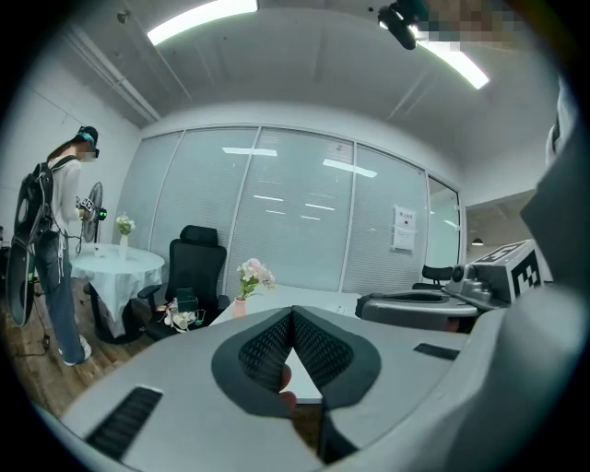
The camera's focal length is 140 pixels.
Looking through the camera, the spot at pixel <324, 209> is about 1320 millimetres away.
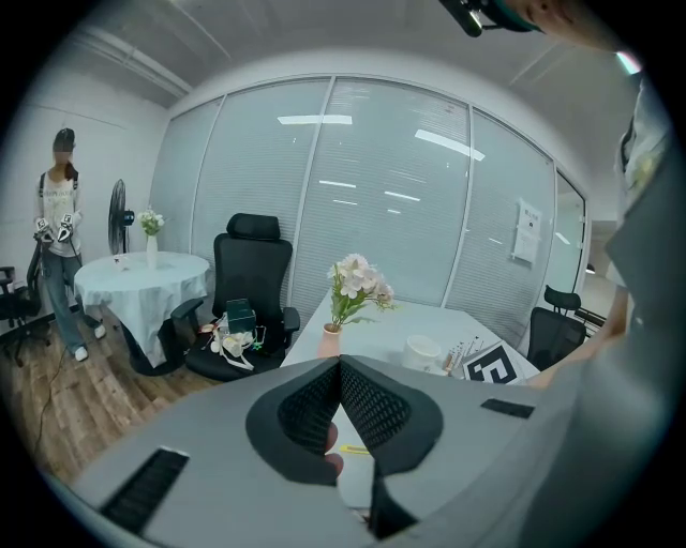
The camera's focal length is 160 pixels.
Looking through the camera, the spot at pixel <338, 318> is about 346 millimetres away.
